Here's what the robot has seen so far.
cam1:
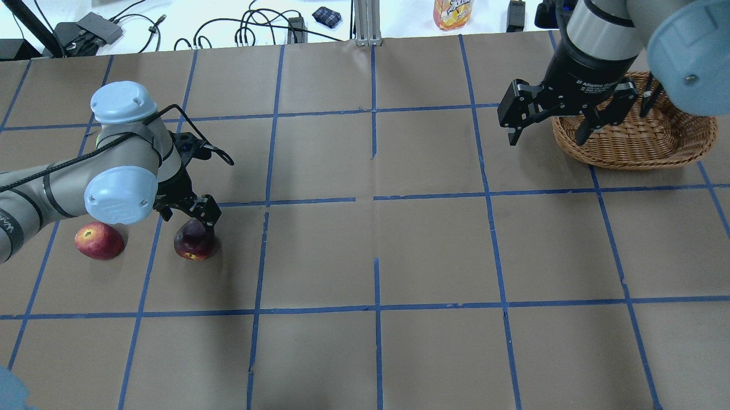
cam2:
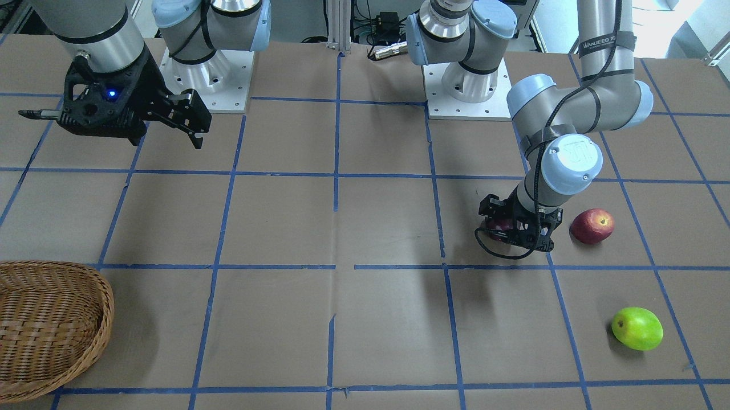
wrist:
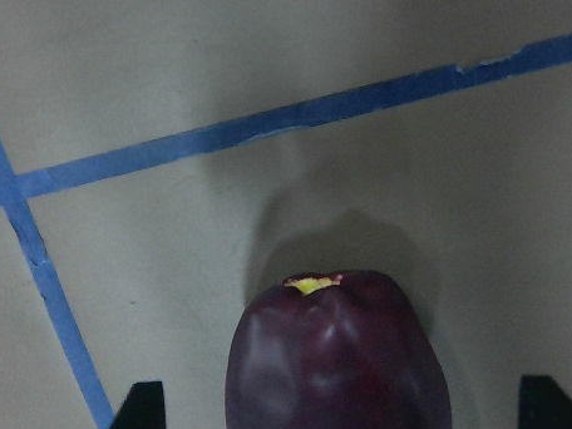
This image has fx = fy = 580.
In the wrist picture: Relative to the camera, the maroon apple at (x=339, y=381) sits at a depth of 16.7 cm.
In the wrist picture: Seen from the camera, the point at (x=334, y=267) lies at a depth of 21.4 cm.
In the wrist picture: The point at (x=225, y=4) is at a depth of 17.9 cm.
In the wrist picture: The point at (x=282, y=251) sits 21.2 cm from the camera.
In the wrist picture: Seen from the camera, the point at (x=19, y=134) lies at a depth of 20.1 cm.
